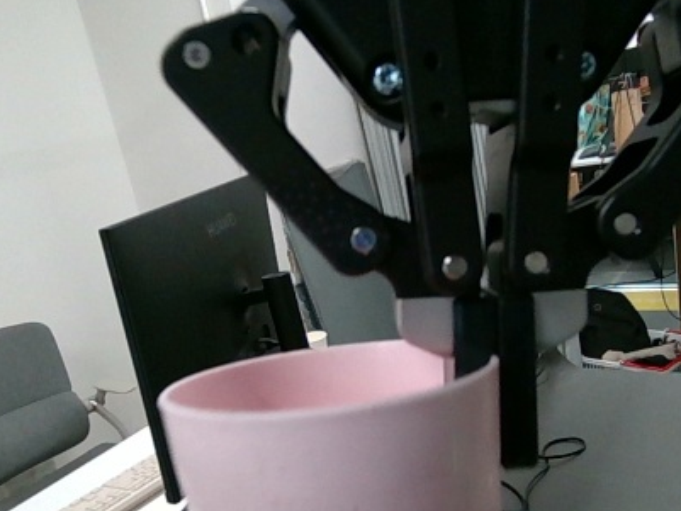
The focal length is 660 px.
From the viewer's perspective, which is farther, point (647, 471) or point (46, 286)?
point (46, 286)

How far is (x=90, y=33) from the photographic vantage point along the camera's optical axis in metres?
2.522

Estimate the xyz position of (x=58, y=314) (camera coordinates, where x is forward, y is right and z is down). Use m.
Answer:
(2.352, -1.009, 0.215)

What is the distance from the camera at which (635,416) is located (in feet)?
3.147

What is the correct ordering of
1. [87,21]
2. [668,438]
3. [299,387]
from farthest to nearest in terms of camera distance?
[87,21] > [668,438] > [299,387]

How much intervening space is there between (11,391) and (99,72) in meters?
1.248

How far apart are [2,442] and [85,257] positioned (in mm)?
775

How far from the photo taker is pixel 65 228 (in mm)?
2402

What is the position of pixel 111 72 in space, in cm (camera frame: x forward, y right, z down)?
(251.9, -85.6, -68.1)

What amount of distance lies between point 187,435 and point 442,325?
58 mm

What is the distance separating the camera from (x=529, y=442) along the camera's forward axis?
14.4cm

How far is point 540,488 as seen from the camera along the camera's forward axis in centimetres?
83.7

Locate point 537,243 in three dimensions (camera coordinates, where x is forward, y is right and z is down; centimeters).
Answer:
(13.6, 4.1, -0.2)

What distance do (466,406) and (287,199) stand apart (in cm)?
5.6

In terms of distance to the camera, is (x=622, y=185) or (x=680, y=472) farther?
(x=680, y=472)

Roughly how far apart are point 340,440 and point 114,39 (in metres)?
2.624

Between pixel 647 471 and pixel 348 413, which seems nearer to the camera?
pixel 348 413

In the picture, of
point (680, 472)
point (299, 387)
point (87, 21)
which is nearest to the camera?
point (299, 387)

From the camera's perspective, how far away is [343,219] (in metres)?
0.141

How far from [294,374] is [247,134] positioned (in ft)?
0.220

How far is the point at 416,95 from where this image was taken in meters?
0.132

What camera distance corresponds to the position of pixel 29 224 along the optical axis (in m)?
2.300

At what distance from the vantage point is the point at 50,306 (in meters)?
2.332
